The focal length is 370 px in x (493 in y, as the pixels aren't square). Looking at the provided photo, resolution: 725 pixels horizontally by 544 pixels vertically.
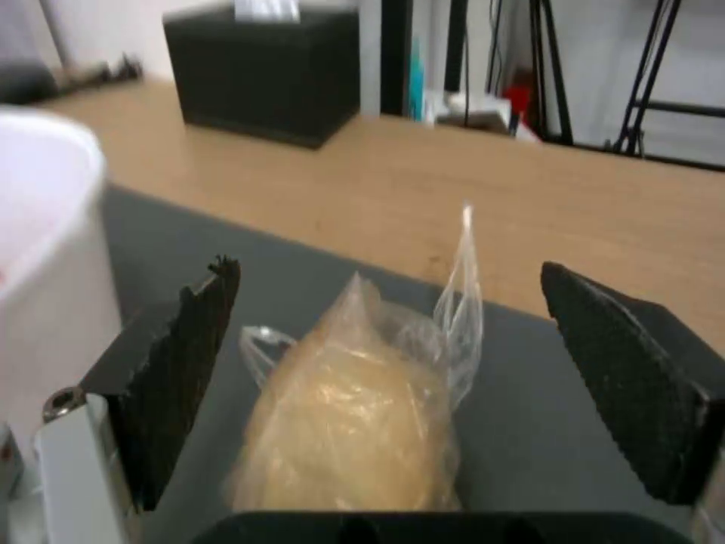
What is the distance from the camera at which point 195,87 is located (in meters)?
0.458

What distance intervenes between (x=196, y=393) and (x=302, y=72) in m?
0.349

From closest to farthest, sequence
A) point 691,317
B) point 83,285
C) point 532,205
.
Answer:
point 83,285 < point 691,317 < point 532,205

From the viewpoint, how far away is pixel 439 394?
149 mm

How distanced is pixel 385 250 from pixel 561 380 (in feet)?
0.458

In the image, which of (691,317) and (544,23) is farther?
(544,23)

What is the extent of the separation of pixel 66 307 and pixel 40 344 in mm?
15

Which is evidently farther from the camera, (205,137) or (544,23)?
(544,23)

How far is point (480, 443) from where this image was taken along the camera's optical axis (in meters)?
0.180

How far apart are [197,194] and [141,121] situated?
23.0 centimetres

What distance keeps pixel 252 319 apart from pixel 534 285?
194 millimetres

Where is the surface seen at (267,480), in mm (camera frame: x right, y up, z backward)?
(-31, -52, -122)

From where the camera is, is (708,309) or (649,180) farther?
(649,180)

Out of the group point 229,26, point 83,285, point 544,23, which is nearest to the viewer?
point 83,285

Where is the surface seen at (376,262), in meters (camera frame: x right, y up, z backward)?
(0.010, 0.004, -0.281)

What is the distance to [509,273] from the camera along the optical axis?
0.880 ft

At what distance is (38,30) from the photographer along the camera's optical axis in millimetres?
685

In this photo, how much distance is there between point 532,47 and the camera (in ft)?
7.558

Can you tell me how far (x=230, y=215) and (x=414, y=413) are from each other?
0.252 m

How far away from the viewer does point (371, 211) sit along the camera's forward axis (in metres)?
0.332

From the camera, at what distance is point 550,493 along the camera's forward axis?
163 mm

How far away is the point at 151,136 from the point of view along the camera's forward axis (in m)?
0.472

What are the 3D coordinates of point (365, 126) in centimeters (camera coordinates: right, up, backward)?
(0.4, 13.7, -47.5)
